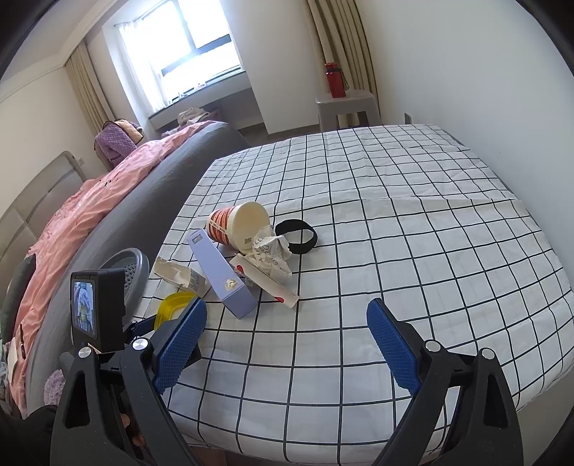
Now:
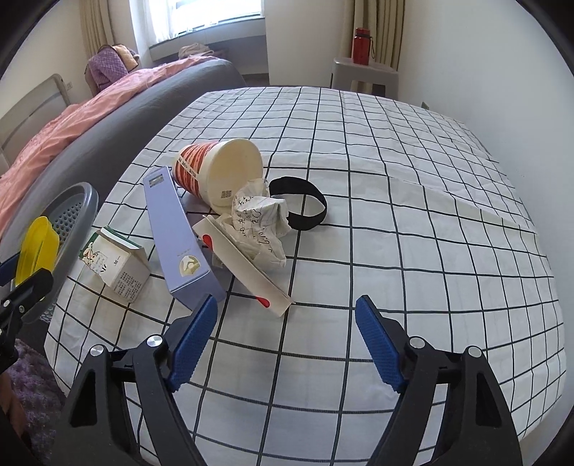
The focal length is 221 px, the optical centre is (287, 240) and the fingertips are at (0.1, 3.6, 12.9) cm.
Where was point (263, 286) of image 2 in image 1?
[278, 290]
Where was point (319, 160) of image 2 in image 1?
[310, 202]
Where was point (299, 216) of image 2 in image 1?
[296, 244]
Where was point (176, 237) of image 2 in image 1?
[220, 270]
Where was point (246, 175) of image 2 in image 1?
[258, 225]
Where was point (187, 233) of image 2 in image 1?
[227, 267]
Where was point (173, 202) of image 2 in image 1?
[214, 251]
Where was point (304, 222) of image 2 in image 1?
[300, 248]
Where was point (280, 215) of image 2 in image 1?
[281, 245]
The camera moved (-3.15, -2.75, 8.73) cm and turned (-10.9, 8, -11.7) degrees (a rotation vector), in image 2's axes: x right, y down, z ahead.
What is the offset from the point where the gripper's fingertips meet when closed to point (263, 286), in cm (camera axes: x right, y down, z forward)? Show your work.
Same point in image 1: (278, 290)
Lens distortion: small
Without the rotation = (278, 290) rotated by (10.9, -8, 11.7) degrees = (242, 242)
Disparity in y = 242 - 286 = -44 px
Pixels from centre = 242 - 240 = 2 px
Depth = (focal length * move down - pixels from centre * move ahead) / disparity = (221 * (-2.75) - 2 * 8.73) / (-44) = (-607.75 - 17.46) / (-44) = -625.21 / (-44) = 14.2 cm
Right of the camera = (x - centre x) * depth / focal length = (263 - 287) * 14.2 / 221 = -1.5 cm
Down from the camera = (y - centre y) * depth / focal length = (286 - 240) * 14.2 / 221 = 3.0 cm
From the fingertips = (right, down, depth) - fingertips = (-1.5, 3.0, 14.2) - (0.1, 3.6, 12.9) = (-1.6, -0.6, 1.3) cm
If I closed now, would that point be between the fingertips? maybe
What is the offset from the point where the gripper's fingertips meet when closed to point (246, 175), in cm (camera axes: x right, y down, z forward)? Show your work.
Same point in image 1: (258, 225)
Lens distortion: too large to triangulate
Depth by eye: about 19.4 cm
Right of the camera: about -3.8 cm
Down from the camera: about -6.0 cm
From the fingertips = (right, down, depth) - fingertips = (-3.8, -6.0, 19.4) - (0.1, 3.6, 12.9) = (-3.9, -9.6, 6.5) cm
If I closed now, would that point be between the fingertips? no
